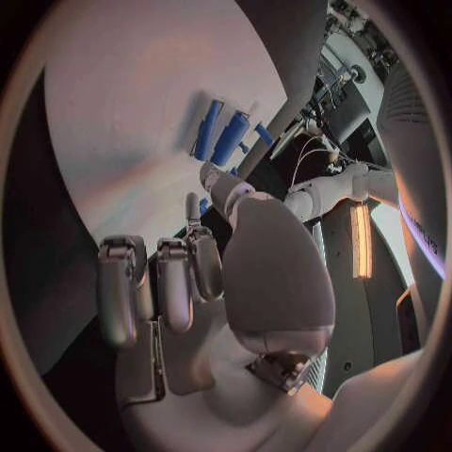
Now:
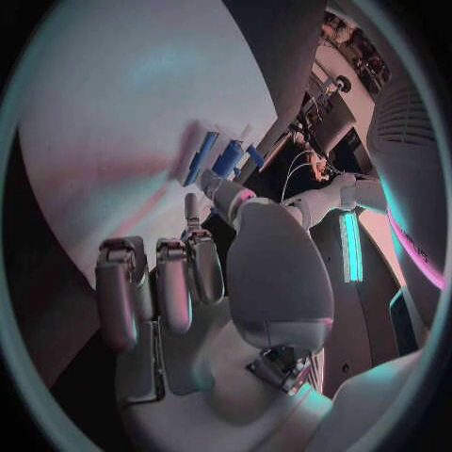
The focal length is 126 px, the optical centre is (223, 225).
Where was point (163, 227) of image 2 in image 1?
[170, 200]
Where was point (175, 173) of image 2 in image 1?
[182, 143]
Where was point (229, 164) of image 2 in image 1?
[235, 136]
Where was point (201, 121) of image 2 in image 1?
[206, 89]
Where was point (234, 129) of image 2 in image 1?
[239, 101]
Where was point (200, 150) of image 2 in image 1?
[205, 118]
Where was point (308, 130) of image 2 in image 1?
[321, 117]
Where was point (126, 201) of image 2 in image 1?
[133, 167]
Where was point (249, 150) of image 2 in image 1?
[257, 128]
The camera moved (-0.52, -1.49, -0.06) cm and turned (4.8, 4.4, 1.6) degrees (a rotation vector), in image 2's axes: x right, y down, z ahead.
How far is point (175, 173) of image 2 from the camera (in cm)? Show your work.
Match in image 1: (182, 143)
Lens distortion: too large to triangulate
Depth by eye ≈ 12.1 cm
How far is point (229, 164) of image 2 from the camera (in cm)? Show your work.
Match in image 1: (235, 136)
Lens distortion: too large to triangulate
Depth by eye ≈ 14.0 cm
